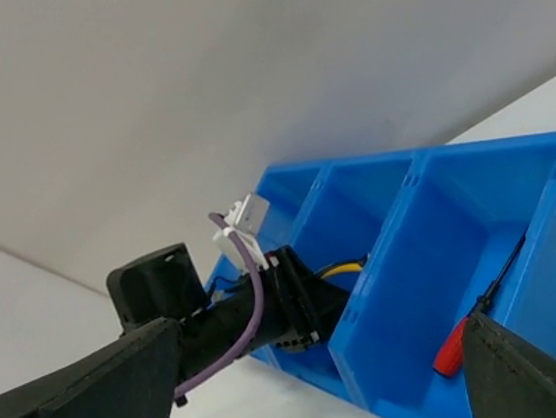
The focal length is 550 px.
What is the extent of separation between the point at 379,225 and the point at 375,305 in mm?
203

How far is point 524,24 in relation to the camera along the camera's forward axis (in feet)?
1.800

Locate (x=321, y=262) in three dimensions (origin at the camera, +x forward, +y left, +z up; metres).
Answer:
(0.603, -0.048, -0.059)

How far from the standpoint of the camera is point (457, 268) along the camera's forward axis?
49.6 centimetres

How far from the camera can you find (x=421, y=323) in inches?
18.73

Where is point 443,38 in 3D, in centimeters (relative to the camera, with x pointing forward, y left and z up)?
(57.6, -17.4, 17.8)

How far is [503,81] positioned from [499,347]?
0.556 m

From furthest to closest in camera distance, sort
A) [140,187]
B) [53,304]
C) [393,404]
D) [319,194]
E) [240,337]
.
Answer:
[53,304]
[140,187]
[319,194]
[240,337]
[393,404]

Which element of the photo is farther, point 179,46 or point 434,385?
point 179,46

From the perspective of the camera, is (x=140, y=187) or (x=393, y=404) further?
(x=140, y=187)

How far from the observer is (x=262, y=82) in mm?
655

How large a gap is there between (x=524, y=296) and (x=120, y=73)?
52.7 cm

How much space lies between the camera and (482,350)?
121 millimetres

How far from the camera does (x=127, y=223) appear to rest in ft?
2.868

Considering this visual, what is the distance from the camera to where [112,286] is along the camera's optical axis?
457 millimetres

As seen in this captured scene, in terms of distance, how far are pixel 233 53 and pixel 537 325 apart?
1.436ft

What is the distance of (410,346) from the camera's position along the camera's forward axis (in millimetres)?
469

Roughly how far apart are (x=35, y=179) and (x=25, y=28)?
0.242 meters

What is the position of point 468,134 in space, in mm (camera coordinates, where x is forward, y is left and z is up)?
(638, -225, 88)

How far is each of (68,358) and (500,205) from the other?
0.747 meters

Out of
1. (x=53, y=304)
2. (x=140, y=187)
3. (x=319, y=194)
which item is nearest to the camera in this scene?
(x=319, y=194)

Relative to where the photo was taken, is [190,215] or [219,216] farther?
[190,215]

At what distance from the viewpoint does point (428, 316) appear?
47.9cm
